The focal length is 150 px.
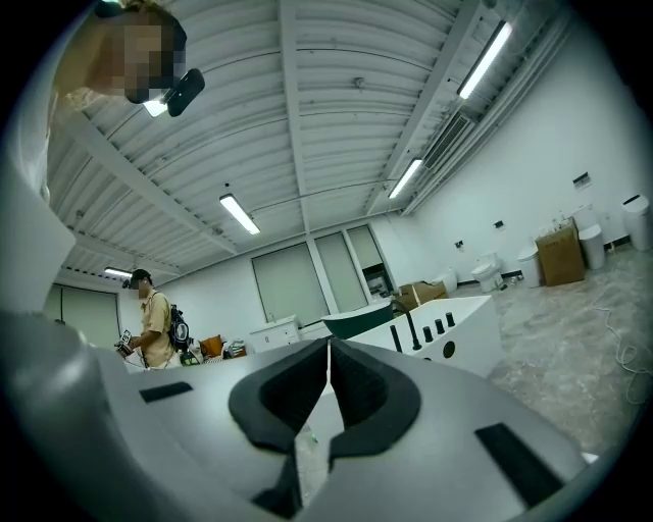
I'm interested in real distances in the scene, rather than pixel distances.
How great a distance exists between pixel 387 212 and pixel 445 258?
2161 millimetres

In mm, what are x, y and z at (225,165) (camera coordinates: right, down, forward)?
(-1312, -1218, 1558)

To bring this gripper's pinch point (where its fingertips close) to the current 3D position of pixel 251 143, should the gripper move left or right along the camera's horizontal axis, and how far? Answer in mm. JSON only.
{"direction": "left", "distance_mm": 904}

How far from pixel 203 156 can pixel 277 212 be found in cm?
175.0

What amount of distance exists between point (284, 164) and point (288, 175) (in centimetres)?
24.2

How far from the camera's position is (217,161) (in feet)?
4.75

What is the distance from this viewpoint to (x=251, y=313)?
3478 millimetres

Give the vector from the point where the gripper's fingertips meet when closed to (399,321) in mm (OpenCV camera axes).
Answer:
(723, 565, 1310)

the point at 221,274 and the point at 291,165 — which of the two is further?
the point at 221,274

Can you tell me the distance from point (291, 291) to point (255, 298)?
3.033 ft

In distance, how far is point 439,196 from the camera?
10.503ft

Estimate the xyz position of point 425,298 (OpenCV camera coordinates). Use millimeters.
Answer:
(1895, 731, 2661)

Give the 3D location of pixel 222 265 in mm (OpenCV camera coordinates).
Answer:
(-2868, 129, 3682)

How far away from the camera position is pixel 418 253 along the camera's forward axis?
4.13 meters

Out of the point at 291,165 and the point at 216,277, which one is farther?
the point at 216,277

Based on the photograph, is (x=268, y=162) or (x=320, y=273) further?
(x=320, y=273)

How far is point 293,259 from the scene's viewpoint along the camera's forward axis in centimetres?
399.9

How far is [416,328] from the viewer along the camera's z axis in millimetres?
1391

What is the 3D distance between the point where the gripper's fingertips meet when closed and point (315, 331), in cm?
381.5

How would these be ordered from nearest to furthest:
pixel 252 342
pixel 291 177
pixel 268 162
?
pixel 268 162, pixel 291 177, pixel 252 342

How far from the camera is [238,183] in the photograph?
1912mm

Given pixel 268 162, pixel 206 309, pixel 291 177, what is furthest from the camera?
pixel 206 309

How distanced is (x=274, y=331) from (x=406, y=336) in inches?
101.79

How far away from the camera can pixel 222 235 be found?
2.94 meters

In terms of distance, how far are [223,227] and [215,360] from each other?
2.82 meters

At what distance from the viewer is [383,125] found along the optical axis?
168.9 centimetres

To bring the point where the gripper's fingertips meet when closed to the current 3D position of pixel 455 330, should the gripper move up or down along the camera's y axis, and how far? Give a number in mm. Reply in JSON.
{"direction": "down", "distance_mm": 381}
